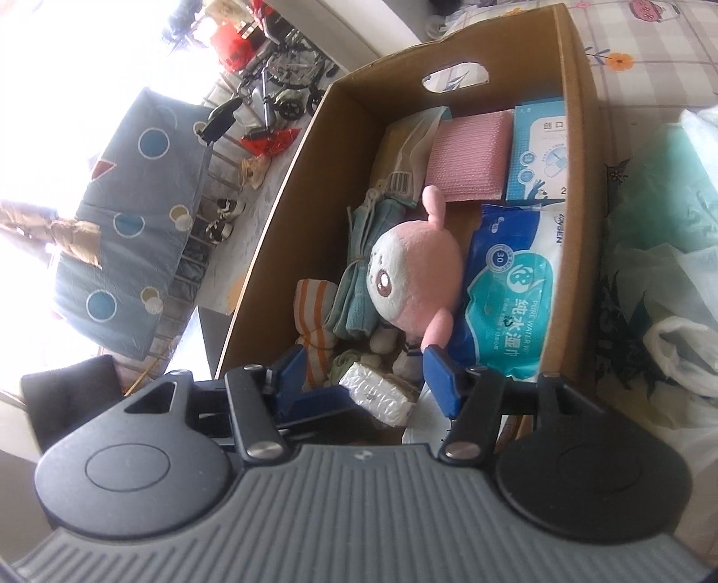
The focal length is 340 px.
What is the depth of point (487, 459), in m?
0.06
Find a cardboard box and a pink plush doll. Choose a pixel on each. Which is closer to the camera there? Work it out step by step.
Cardboard box: at (303, 241), depth ≈ 36.9 cm
Pink plush doll: at (415, 272), depth ≈ 25.7 cm
Compare the depths: 25.7 < 36.9
Closer: pink plush doll
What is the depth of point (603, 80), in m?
0.26
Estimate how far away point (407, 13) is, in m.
1.29
